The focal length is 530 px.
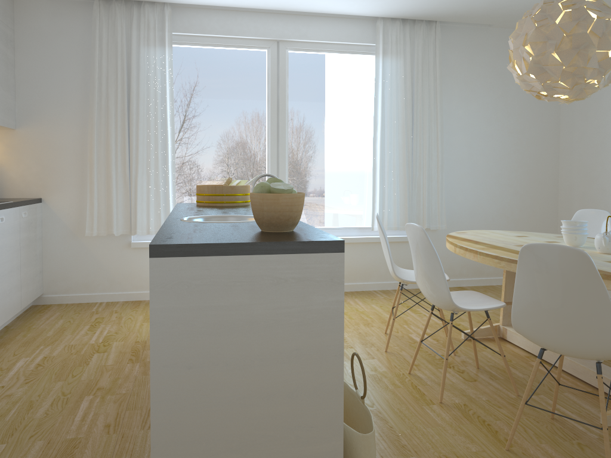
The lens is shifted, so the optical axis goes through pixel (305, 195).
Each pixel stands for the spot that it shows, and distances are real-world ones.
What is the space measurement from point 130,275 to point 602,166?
4601 millimetres

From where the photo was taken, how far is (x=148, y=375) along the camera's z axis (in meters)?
3.05

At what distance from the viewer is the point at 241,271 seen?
1.62m

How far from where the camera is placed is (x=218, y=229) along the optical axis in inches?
78.4

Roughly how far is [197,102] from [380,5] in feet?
6.29

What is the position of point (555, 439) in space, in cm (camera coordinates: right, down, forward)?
(110, 107, 232)

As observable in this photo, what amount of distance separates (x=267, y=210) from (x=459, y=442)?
1364 millimetres

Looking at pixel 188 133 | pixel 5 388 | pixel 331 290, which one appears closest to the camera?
pixel 331 290

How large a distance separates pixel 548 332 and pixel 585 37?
5.34ft

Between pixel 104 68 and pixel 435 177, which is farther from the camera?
pixel 435 177

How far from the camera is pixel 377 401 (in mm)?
2711

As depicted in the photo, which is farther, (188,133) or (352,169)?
(352,169)

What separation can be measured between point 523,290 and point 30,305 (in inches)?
165

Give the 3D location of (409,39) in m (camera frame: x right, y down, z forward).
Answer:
(1.03, -1.55, 5.24)

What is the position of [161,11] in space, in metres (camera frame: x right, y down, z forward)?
(-1.31, -1.67, 4.79)

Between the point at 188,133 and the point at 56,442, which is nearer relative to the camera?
the point at 56,442

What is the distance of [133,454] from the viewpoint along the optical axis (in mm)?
2187

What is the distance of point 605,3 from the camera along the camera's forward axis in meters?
2.90

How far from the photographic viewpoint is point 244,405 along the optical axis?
5.38ft

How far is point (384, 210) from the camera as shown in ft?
17.2

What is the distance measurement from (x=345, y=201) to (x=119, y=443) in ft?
11.3

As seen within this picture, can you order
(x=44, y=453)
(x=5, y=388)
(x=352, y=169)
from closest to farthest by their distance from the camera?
(x=44, y=453) → (x=5, y=388) → (x=352, y=169)

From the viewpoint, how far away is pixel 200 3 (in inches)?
188
